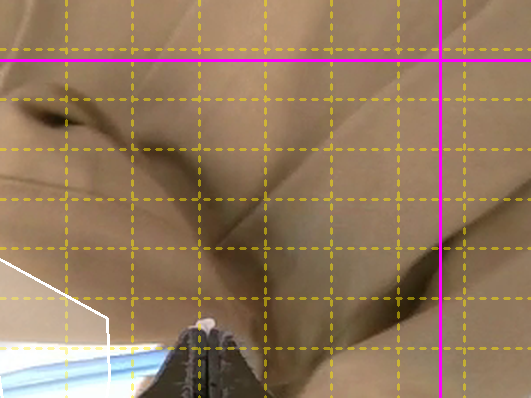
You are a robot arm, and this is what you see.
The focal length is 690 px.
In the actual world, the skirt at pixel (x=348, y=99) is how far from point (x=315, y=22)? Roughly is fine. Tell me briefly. About 3 cm apart.
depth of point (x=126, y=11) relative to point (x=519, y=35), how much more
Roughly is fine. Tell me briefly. Roughly 7 cm farther from the camera.
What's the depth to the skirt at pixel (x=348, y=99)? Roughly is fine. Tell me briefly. Roughly 22 cm.
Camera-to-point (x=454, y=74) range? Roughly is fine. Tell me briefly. Roughly 20 cm.
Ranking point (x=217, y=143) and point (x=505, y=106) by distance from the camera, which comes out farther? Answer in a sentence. My answer is point (x=217, y=143).
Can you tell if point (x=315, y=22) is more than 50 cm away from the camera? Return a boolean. false
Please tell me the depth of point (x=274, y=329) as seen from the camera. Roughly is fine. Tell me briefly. Depth: 22 cm.
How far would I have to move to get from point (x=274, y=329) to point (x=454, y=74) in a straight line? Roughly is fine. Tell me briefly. Close to 9 cm.
